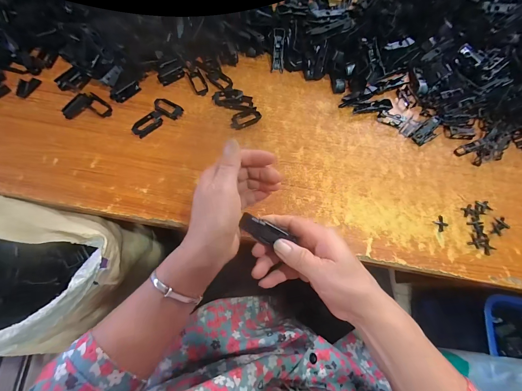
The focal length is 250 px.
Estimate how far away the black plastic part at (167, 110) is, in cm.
40.8
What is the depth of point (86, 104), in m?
0.40
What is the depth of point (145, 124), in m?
0.39
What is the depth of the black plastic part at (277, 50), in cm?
44.2
